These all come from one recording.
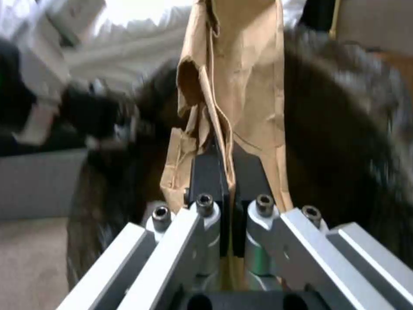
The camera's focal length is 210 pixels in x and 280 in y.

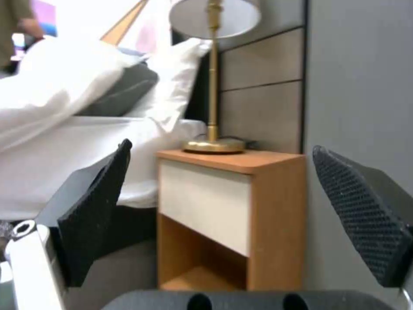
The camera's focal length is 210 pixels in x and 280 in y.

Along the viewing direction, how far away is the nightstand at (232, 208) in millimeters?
487 millimetres
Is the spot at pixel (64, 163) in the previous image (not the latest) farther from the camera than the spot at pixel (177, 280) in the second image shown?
No
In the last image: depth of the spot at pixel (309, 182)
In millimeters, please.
654 millimetres
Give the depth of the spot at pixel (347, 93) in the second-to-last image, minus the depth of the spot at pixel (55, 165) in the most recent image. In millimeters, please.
-389 millimetres
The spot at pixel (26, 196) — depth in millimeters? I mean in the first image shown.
645 millimetres
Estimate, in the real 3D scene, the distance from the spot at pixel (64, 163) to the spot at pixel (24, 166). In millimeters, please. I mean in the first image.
110 millimetres
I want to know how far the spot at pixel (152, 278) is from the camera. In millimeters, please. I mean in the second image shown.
827 millimetres
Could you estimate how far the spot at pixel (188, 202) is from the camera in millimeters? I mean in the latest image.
589 millimetres
